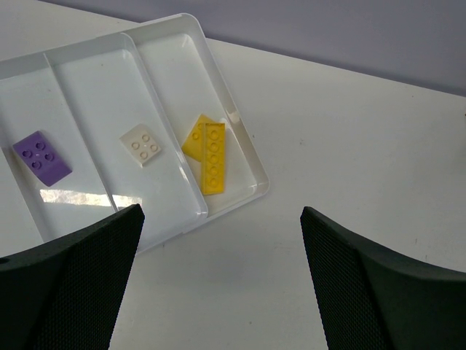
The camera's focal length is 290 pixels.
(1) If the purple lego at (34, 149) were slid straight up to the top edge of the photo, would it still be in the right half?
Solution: No.
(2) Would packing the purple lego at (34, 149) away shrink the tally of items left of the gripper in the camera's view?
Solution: Yes.
